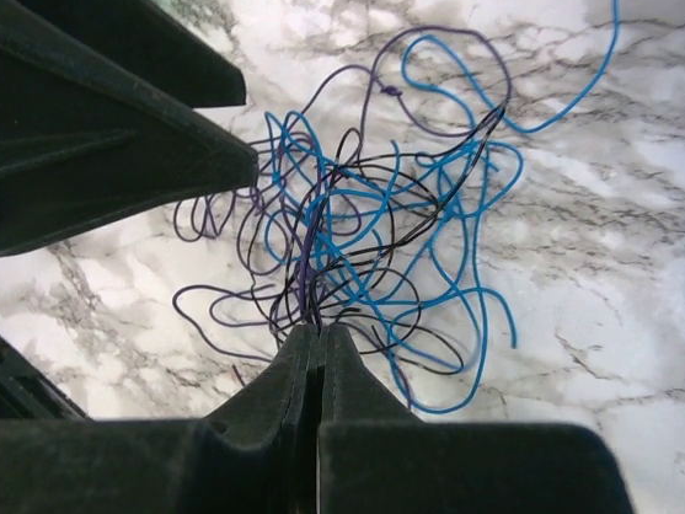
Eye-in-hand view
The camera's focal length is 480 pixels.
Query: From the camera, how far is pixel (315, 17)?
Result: 30 cm from the camera.
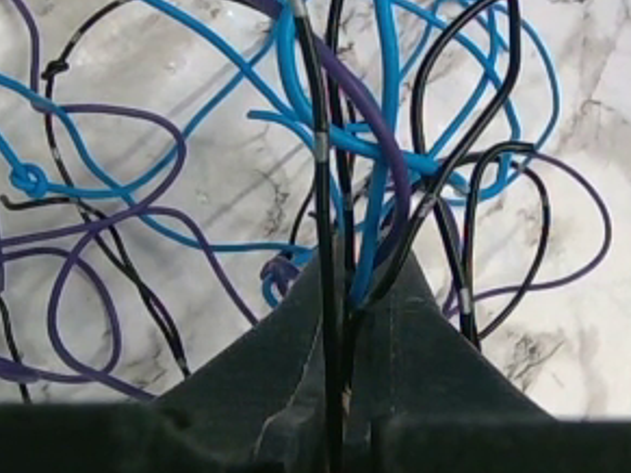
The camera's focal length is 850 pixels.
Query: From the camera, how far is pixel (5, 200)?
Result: 21 cm from the camera.
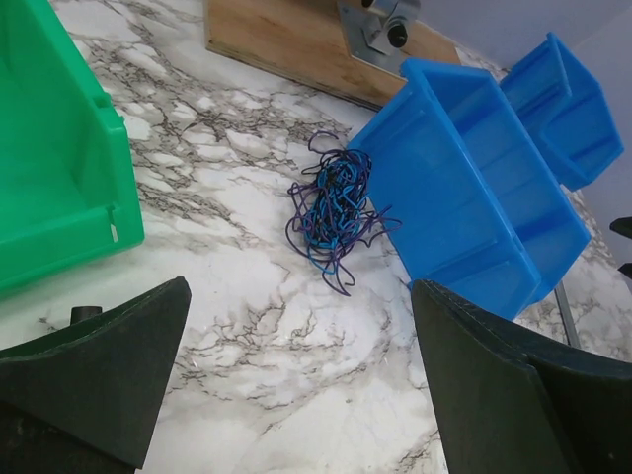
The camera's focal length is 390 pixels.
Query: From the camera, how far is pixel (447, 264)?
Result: 33 cm from the camera.
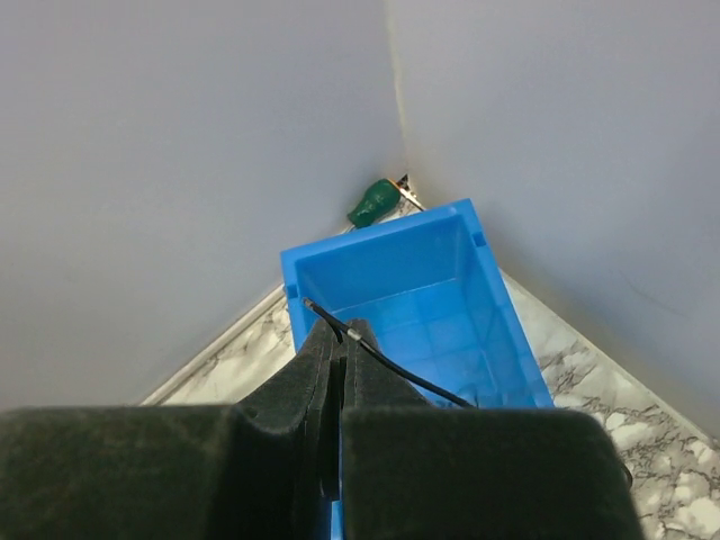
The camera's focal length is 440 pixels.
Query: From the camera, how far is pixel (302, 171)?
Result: 39 cm from the camera.
